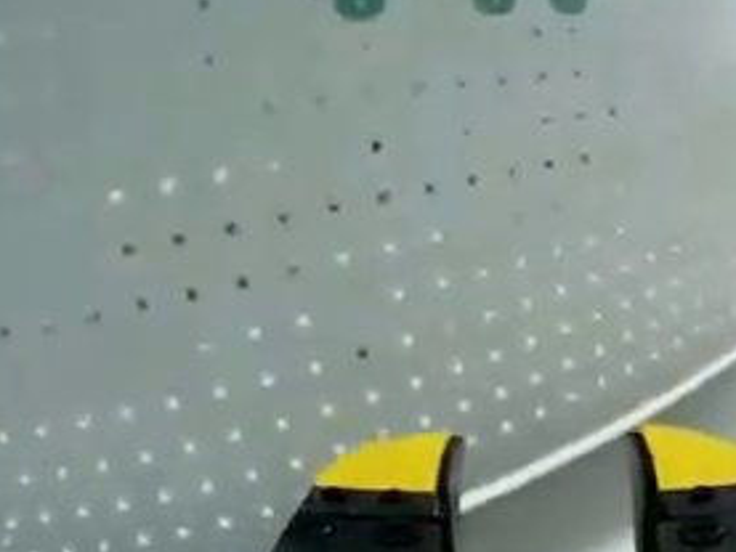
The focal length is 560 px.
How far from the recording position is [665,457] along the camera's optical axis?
0.088m

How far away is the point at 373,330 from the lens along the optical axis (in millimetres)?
296

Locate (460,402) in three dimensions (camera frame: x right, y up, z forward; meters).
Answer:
(0.051, -0.074, 0.324)

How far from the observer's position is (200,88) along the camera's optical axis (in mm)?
242

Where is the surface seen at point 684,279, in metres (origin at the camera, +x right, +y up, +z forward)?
(0.226, -0.009, 0.365)

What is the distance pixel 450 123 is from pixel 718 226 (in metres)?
0.242

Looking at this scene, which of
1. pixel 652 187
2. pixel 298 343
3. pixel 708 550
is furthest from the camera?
pixel 652 187

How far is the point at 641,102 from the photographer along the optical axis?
0.318 metres

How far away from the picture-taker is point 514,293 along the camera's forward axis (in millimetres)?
318

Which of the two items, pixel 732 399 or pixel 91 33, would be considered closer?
pixel 91 33

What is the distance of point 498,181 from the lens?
0.982 feet

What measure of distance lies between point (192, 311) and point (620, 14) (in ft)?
0.989

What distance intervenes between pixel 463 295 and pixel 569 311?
0.253 feet

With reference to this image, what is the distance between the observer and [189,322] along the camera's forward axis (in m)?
0.266

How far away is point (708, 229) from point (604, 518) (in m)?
0.227

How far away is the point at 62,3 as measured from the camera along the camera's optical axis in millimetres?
212

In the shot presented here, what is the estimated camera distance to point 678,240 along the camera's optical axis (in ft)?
1.162

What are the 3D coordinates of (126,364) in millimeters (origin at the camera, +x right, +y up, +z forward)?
(-121, -47, 261)

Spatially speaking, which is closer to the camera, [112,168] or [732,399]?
[112,168]

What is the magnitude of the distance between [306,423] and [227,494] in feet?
0.211

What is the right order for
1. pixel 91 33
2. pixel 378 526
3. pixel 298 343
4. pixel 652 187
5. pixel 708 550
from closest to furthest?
pixel 708 550 < pixel 378 526 < pixel 91 33 < pixel 298 343 < pixel 652 187

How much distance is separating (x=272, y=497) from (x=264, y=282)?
0.123m

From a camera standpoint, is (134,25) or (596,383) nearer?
(134,25)
